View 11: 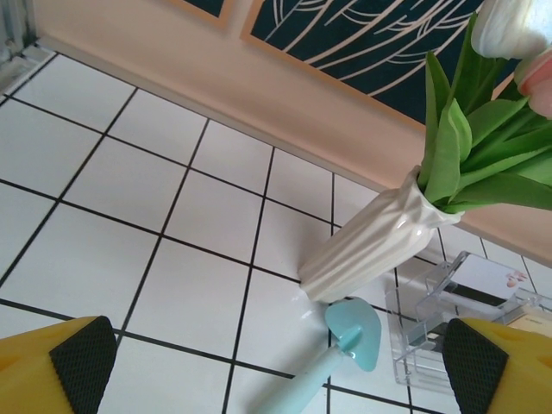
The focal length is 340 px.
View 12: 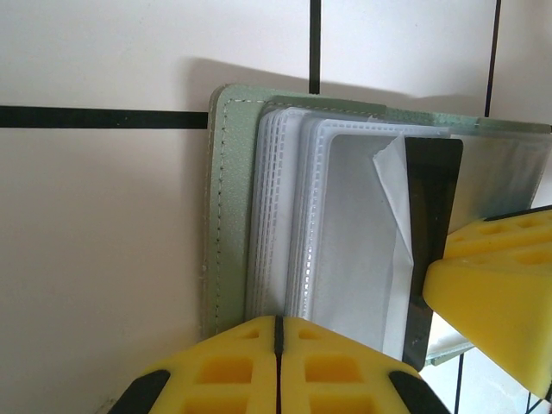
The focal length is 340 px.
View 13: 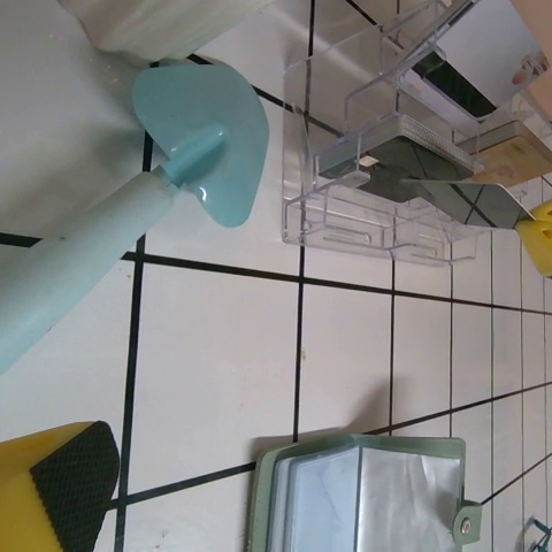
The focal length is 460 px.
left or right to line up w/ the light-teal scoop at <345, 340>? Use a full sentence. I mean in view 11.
To center on the light-teal scoop at <345, 340>, the arm must translate right.
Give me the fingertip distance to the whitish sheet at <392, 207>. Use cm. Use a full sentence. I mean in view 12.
Measured at the fingertips, my distance to the whitish sheet at <392, 207> is 4.7 cm.
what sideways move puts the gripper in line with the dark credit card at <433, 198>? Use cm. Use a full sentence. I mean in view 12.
For the fingers to line up with the dark credit card at <433, 198>, the hand should shift 4.7 cm right.
